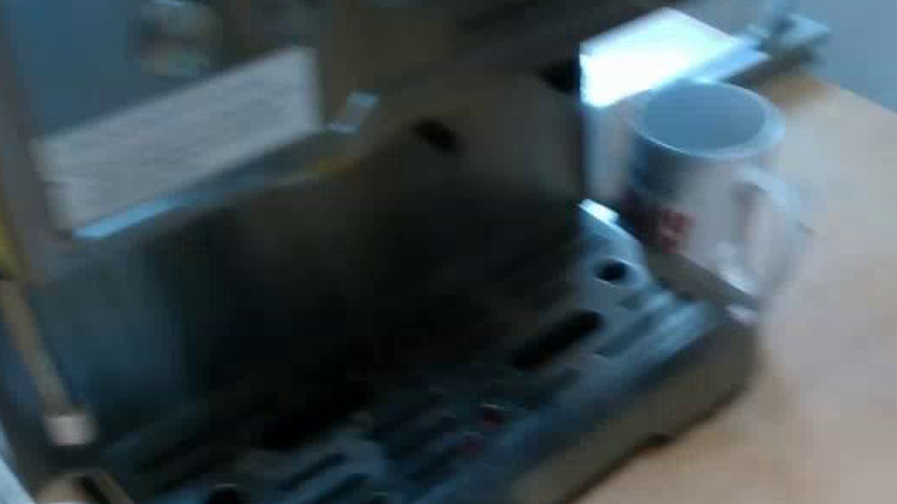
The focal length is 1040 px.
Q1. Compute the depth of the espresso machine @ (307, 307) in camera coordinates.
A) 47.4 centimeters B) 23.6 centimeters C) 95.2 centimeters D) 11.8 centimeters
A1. A) 47.4 centimeters

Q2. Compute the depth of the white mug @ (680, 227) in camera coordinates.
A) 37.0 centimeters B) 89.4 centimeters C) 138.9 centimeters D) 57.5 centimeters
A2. D) 57.5 centimeters

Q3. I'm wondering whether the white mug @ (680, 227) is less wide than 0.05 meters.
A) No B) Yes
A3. A) No

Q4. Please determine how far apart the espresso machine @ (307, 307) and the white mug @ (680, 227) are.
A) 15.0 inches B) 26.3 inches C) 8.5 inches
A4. C) 8.5 inches

